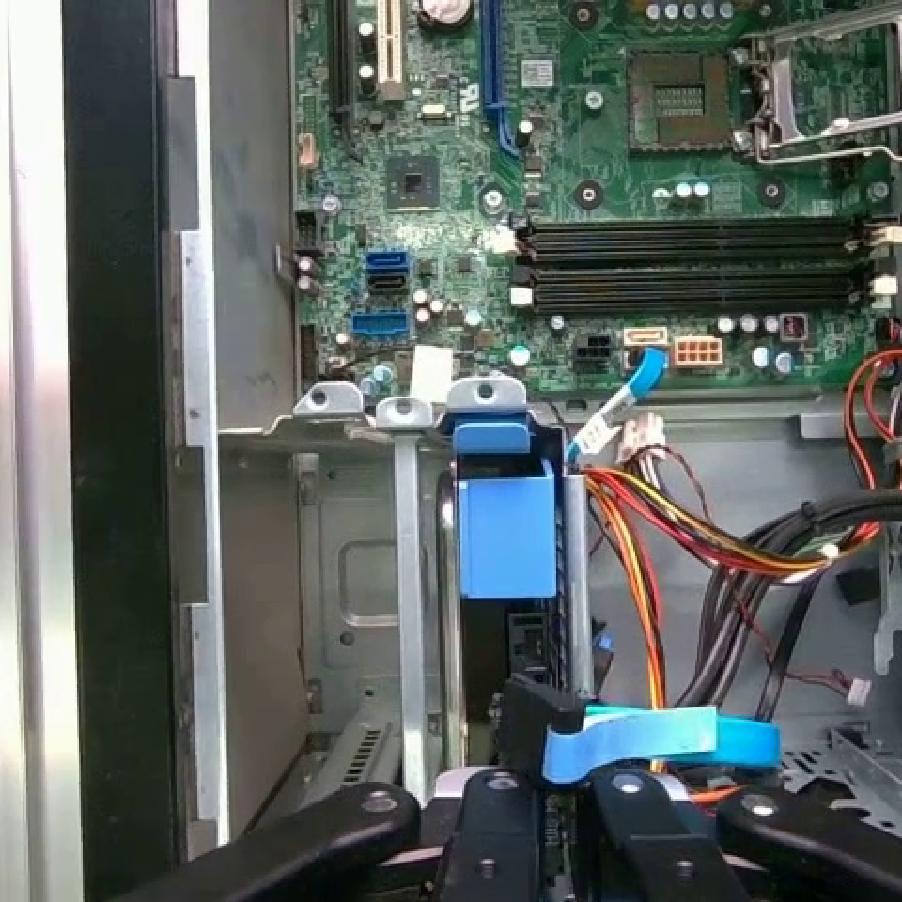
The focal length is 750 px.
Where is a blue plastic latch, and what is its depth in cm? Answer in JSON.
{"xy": [506, 515], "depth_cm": 16.2}
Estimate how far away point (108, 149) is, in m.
0.14
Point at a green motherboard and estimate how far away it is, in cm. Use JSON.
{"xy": [530, 117], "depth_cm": 30.5}
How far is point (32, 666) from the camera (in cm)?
31.8
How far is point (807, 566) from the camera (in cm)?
25.5
